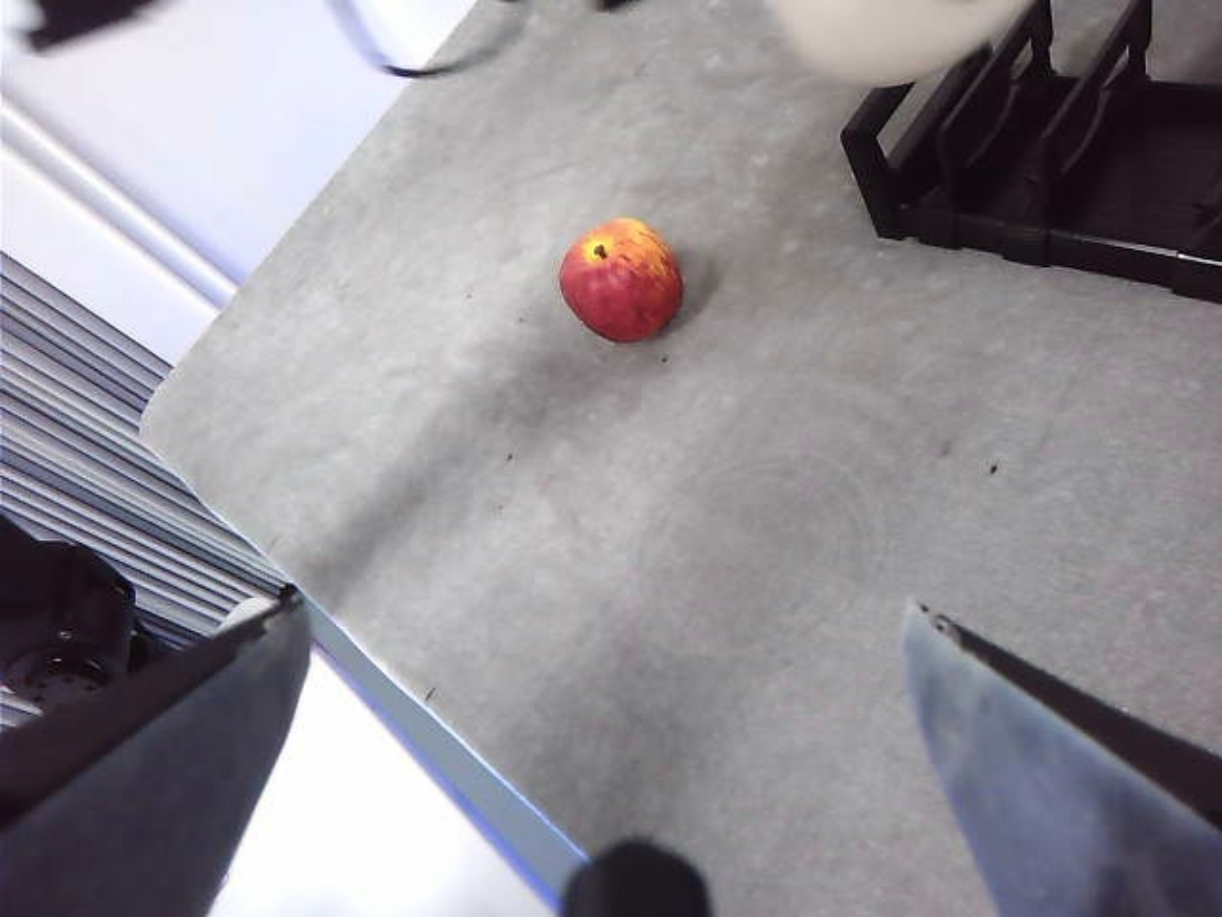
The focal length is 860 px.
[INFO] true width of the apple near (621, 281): 7.4 cm
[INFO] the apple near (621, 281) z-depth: 51.7 cm
